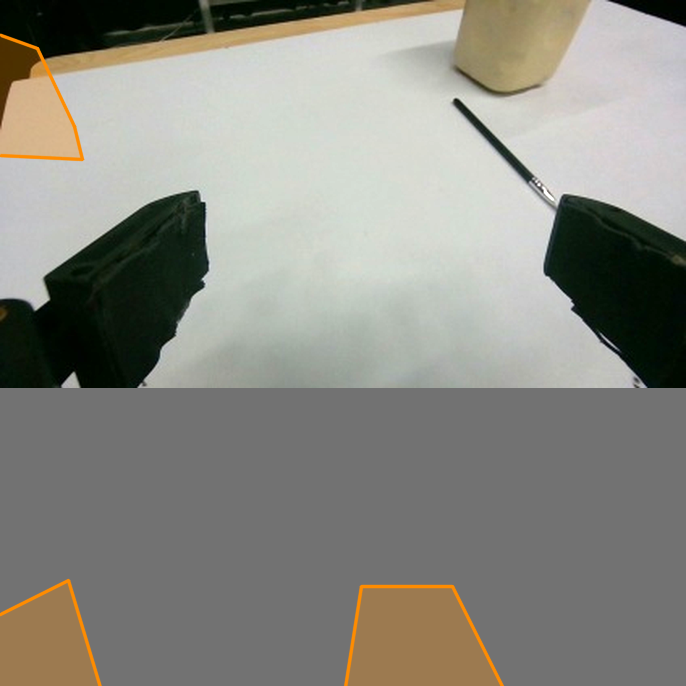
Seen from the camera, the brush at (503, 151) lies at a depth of 277mm.
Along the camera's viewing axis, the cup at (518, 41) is 299mm out.
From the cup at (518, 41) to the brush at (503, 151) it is 103mm.
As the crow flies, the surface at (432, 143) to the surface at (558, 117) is 134mm.
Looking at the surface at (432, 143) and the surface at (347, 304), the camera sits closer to the surface at (347, 304).
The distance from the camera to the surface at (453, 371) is 165mm.
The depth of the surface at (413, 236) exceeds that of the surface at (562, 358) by 48mm.
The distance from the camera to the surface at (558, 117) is 321mm.
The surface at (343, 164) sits 263mm from the camera.
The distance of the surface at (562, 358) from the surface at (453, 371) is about 56mm.
